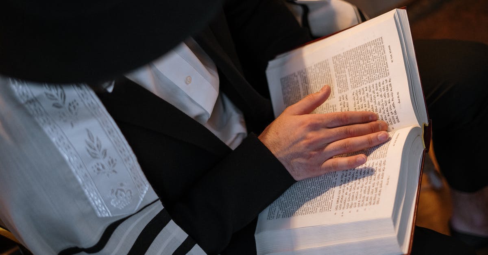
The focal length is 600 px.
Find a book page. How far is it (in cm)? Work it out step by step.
Location: (342, 192)
Endpoints: (256, 231), (420, 131)
Size in the image = √((420 - 256)² + (231 - 131)²) = 192 px
Physical size ≈ 27.0 cm
Depth = focal length · physical size / size in the image = 600 · 27.0 / 192 = 84.4 cm
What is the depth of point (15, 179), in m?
0.758
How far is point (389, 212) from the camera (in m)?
0.783
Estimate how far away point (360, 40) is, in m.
0.958
